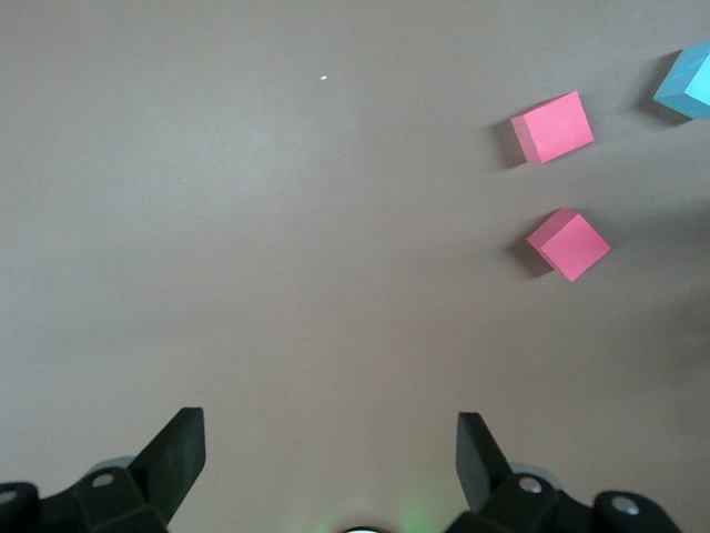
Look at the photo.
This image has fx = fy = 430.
Measured from the fingertips, the pinkish-red block at (x=550, y=130) is 446 millimetres away.
